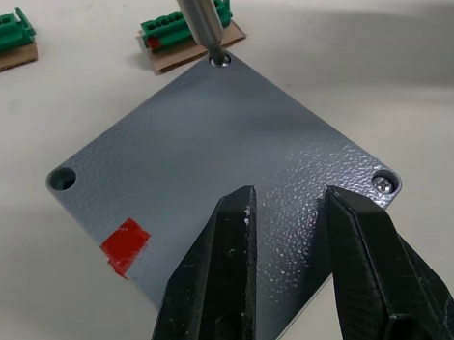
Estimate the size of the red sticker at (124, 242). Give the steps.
Physical span ≈ 1.3 cm
Endpoints: (111, 266), (136, 222)
Span in the image = √((136 − 111)² + (266 − 222)²) = 51 px
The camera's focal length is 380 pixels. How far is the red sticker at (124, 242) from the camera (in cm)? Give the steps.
Distance from the camera = focal length × physical span ÷ span in the image = 380 × 1.3 ÷ 51 = 9.7 cm
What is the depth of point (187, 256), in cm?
7.2
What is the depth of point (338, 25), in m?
0.234
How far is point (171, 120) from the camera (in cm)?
11.8
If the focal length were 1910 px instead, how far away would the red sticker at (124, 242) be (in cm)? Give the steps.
Distance from the camera = focal length × physical span ÷ span in the image = 1910 × 1.3 ÷ 51 = 48.7 cm
